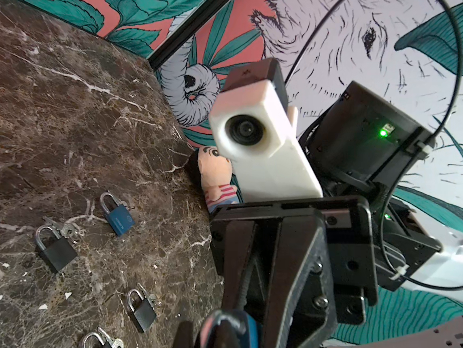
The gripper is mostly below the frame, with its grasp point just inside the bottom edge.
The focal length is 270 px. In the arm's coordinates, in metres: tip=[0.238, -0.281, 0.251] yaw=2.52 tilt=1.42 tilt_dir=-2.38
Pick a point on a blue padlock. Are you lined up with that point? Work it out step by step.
Blue padlock: pixel (118, 217)
Going straight down, the gripper lands: below the image
Gap right in the image ≈ 0.078 m
Gap up in the image ≈ 0.236 m
Image right, in the arm's axes = (cos(yaw), sin(yaw)) = (cos(2.52), sin(2.52)) = (-0.813, 0.582)
Image up, in the arm's axes = (-sin(yaw), cos(yaw)) = (-0.582, -0.813)
Move = gap right * image right + gap up * image up = 0.078 * (-0.813, 0.582) + 0.236 * (-0.582, -0.813) = (-0.201, -0.146) m
Target = tip + move = (0.238, -0.281) + (-0.201, -0.146) = (0.037, -0.427) m
Distance to move = sqrt((-0.201)^2 + (-0.146)^2) = 0.248 m
Lined up (within 0.02 m)? 0.248 >= 0.02, so no
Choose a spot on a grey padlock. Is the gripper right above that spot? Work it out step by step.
Grey padlock: pixel (143, 312)
Going straight down, the gripper lands: below the image
Gap right in the image ≈ 0.155 m
Gap up in the image ≈ 0.134 m
Image right, in the arm's axes = (cos(yaw), sin(yaw)) = (cos(2.52), sin(2.52)) = (-0.813, 0.582)
Image up, in the arm's axes = (-sin(yaw), cos(yaw)) = (-0.582, -0.813)
Move = gap right * image right + gap up * image up = 0.155 * (-0.813, 0.582) + 0.134 * (-0.582, -0.813) = (-0.204, -0.019) m
Target = tip + move = (0.238, -0.281) + (-0.204, -0.019) = (0.034, -0.300) m
Distance to move = sqrt((-0.204)^2 + (-0.019)^2) = 0.205 m
Lined up (within 0.02 m)? 0.205 >= 0.02, so no
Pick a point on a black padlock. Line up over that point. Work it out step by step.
Black padlock: pixel (59, 253)
Going straight down, the gripper lands: below the image
Gap right in the image ≈ 0.023 m
Gap up in the image ≈ 0.150 m
Image right, in the arm's axes = (cos(yaw), sin(yaw)) = (cos(2.52), sin(2.52)) = (-0.813, 0.582)
Image up, in the arm's axes = (-sin(yaw), cos(yaw)) = (-0.582, -0.813)
Move = gap right * image right + gap up * image up = 0.023 * (-0.813, 0.582) + 0.150 * (-0.582, -0.813) = (-0.106, -0.109) m
Target = tip + move = (0.238, -0.281) + (-0.106, -0.109) = (0.132, -0.390) m
Distance to move = sqrt((-0.106)^2 + (-0.109)^2) = 0.152 m
Lined up to begin with (within 0.02 m)? 0.152 >= 0.02, so no
